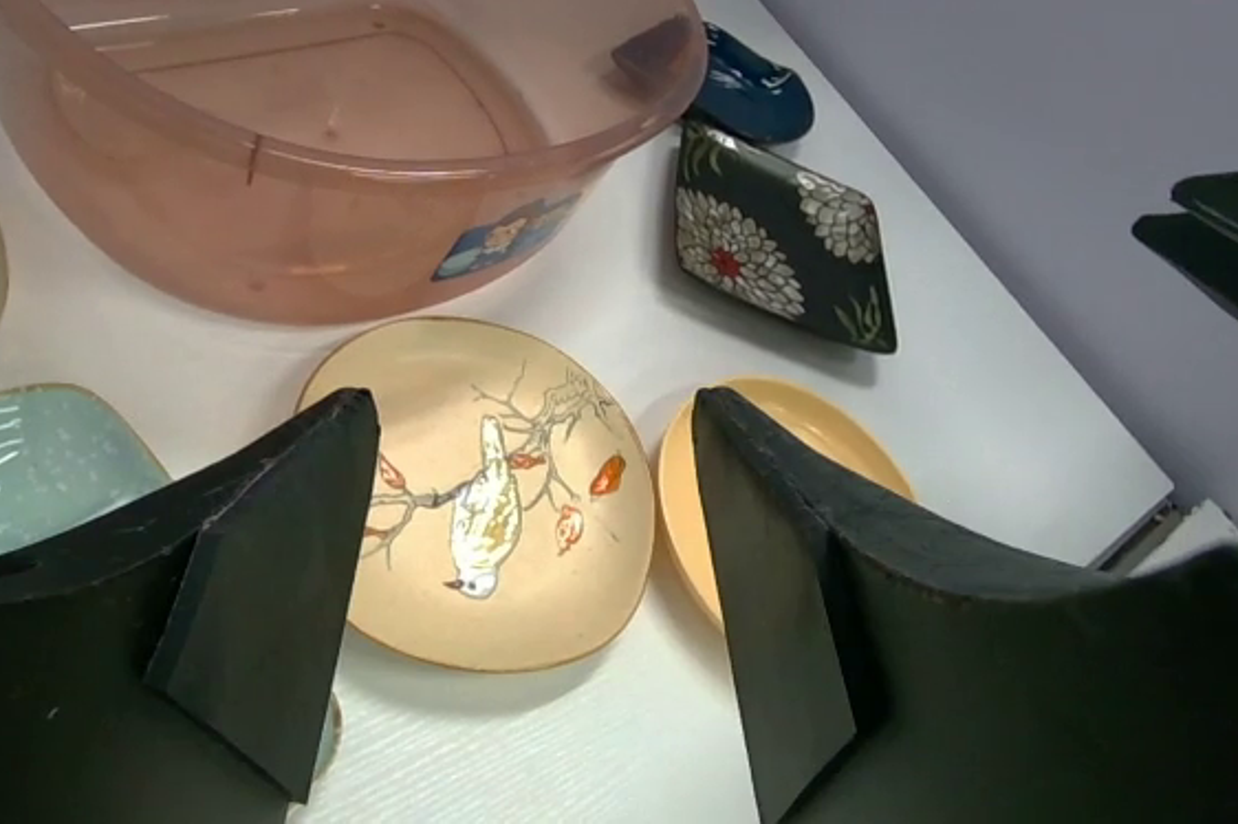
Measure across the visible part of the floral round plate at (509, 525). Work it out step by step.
Real size ≈ 19.1 cm
Edge pixels: (447, 319), (526, 667)
Size in pixels = √((526 − 447)² + (667 − 319)²) = 357 px
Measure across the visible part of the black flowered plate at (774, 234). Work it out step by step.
Real size ≈ 19.0 cm
Edge pixels: (676, 192), (887, 284)
Size in pixels = √((887 − 676)² + (284 − 192)²) = 230 px
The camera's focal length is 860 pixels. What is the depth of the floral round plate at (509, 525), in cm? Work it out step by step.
Depth = focal length × real size / size in pixels = 860 × 19.1 / 357 = 46.0 cm
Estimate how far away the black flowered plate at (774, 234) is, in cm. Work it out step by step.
Depth = focal length × real size / size in pixels = 860 × 19.0 / 230 = 71.0 cm
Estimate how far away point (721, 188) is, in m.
0.700
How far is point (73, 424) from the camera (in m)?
0.374
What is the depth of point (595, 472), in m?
0.490
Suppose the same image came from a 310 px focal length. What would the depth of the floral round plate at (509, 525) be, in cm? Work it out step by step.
Depth = focal length × real size / size in pixels = 310 × 19.1 / 357 = 16.6 cm
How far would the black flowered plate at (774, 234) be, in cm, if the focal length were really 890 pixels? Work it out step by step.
Depth = focal length × real size / size in pixels = 890 × 19.0 / 230 = 73.5 cm
